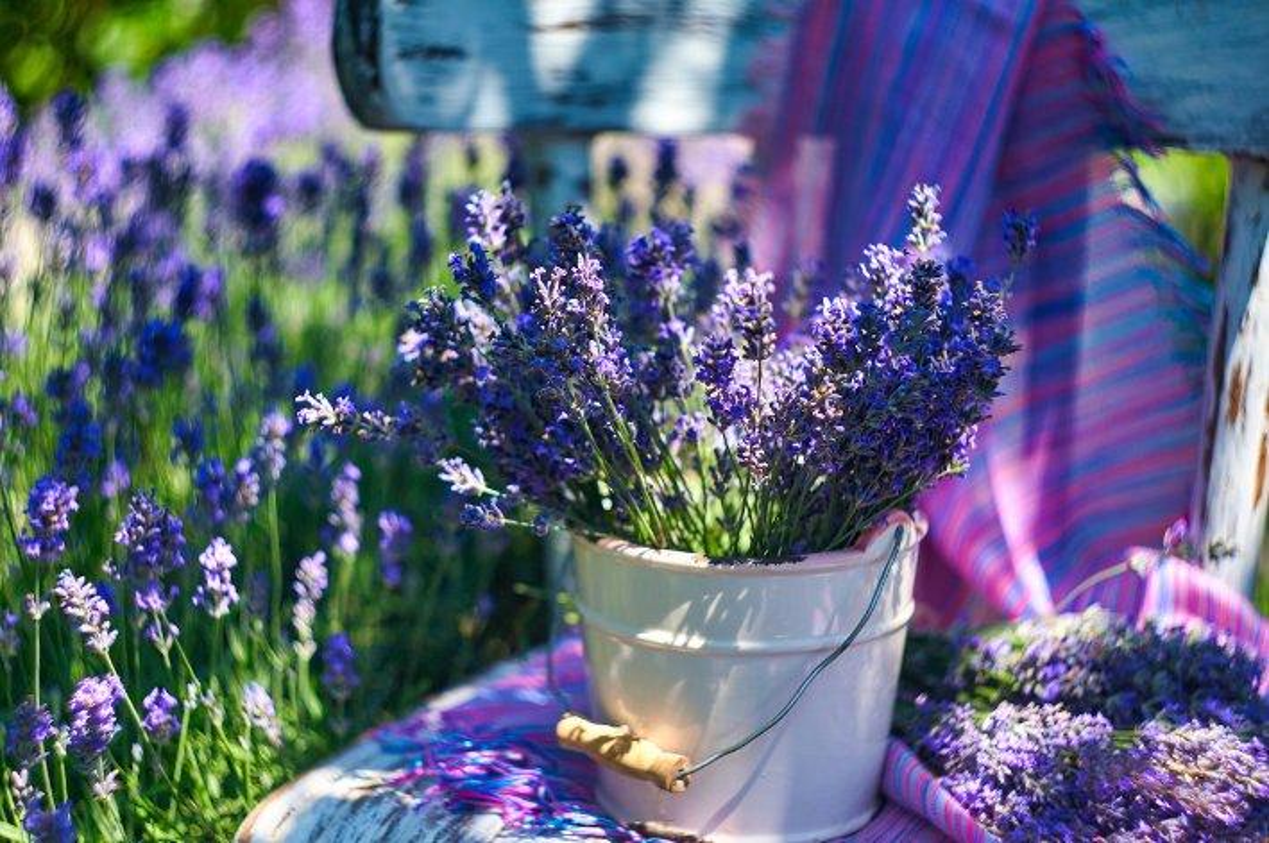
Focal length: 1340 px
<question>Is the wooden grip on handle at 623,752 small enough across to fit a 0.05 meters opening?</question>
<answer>yes</answer>
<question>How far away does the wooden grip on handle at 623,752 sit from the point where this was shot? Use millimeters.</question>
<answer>I'd say 555 millimeters.</answer>
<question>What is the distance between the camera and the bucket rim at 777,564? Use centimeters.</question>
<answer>That's 53.1 centimeters.</answer>
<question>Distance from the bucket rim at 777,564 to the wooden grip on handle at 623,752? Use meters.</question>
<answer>0.104 meters</answer>
